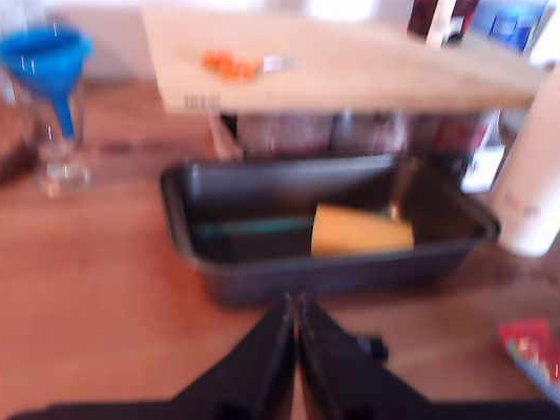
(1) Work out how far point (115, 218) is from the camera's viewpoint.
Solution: 17.8 inches.
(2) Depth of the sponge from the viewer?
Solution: 17.1 inches.
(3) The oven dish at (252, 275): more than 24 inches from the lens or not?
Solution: Nope.
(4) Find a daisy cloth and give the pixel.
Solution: No daisy cloth visible.
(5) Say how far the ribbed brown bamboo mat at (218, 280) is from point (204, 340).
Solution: Ribbed brown bamboo mat not visible.
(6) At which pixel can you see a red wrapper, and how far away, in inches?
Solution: (551, 368), 13.2 inches
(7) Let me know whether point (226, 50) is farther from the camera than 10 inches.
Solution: Yep.
